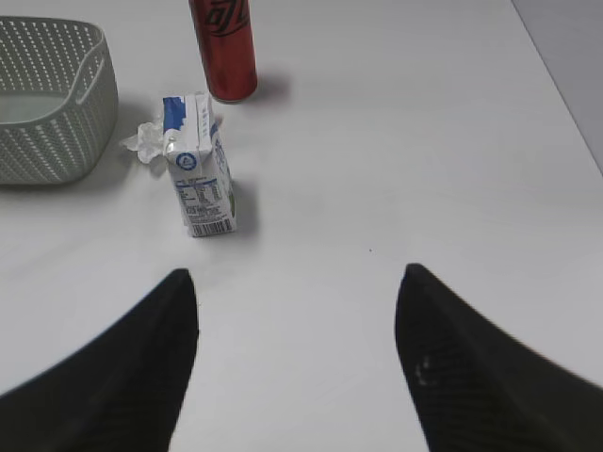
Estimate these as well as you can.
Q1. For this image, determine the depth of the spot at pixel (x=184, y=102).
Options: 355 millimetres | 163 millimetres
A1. 355 millimetres

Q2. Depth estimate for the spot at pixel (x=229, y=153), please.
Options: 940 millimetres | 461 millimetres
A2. 461 millimetres

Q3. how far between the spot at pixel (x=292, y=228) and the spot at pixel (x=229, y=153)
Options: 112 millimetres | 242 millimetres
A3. 112 millimetres

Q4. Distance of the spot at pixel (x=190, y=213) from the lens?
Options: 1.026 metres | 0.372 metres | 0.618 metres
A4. 0.372 metres

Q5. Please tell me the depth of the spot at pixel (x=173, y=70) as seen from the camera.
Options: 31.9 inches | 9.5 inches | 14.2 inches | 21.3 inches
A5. 21.3 inches

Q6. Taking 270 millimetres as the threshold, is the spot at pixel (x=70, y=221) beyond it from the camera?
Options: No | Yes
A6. Yes

